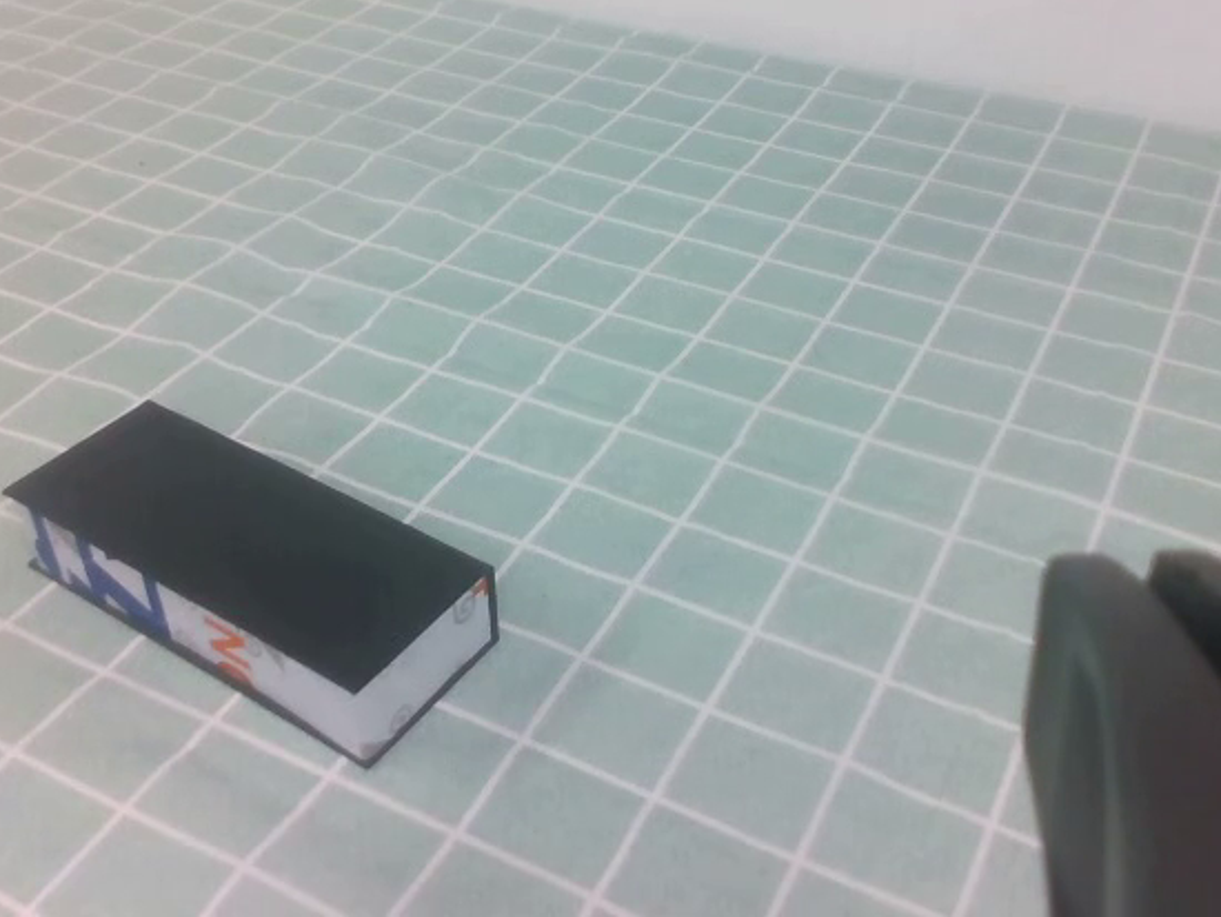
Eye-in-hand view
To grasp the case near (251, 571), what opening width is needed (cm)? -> 7.4 centimeters.
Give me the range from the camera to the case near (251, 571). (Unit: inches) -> 17.9 inches.
